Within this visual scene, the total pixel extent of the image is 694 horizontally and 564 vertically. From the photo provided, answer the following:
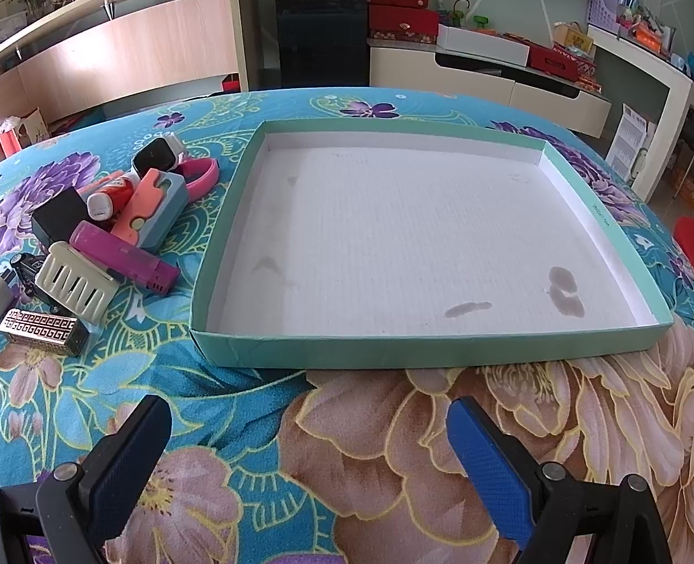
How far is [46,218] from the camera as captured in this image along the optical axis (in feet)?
0.543

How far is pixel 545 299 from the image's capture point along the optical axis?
19.4 cm

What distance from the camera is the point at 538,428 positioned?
0.460 feet

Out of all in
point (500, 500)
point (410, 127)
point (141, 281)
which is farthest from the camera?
point (410, 127)

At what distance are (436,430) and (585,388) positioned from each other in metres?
0.096

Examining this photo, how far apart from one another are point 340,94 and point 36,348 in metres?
0.421

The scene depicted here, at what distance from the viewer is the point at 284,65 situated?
107.8 centimetres

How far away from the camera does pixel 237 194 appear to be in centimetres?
22.4

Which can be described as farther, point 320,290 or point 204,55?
point 204,55

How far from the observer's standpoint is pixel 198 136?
327mm

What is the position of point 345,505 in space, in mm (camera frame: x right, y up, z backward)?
(2, -90, -118)

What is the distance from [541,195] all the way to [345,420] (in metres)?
0.263

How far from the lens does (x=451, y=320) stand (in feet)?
0.596

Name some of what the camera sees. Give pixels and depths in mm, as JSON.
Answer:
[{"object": "tray", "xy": [427, 351], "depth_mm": 149}]

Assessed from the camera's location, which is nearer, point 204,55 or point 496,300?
point 496,300

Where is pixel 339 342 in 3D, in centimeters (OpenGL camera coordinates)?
(-0.3, -2.5, -14.1)

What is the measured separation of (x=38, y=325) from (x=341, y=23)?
4.155 feet

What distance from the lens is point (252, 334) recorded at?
0.171 metres
